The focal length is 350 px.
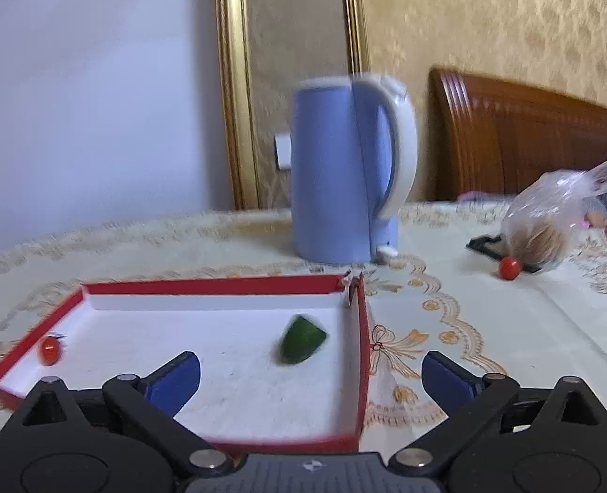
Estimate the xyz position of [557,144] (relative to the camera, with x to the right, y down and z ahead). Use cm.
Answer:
(95.6, -40.7, 103.8)

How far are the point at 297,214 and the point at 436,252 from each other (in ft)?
0.644

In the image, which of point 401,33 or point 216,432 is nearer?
point 216,432

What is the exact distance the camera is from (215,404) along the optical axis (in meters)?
0.229

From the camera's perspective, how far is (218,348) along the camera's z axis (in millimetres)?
292

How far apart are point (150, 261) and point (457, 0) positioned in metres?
1.234

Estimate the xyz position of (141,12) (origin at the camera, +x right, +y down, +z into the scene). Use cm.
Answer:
(-49.6, -72.4, 81.5)

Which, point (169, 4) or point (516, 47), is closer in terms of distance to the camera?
point (169, 4)

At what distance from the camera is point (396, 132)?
1.145 feet

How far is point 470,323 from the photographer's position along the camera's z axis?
0.294 metres

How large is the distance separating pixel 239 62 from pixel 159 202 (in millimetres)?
479

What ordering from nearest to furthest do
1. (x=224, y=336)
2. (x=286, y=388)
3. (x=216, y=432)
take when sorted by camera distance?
(x=216, y=432) → (x=286, y=388) → (x=224, y=336)

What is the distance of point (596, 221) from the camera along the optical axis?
55.4cm

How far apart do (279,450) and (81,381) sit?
0.208m

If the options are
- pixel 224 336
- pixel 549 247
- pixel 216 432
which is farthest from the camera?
pixel 549 247

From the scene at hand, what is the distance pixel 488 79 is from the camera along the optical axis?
3.180 feet

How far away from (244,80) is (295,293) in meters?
0.730

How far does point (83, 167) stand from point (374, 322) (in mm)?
1031

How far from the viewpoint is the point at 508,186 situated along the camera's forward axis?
1018 mm

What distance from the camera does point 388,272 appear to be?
16.22 inches

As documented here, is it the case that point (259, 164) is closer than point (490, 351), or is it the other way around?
point (490, 351)

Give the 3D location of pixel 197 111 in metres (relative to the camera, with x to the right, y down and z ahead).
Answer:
(-0.312, -0.401, 0.956)

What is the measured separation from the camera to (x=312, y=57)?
0.883 m
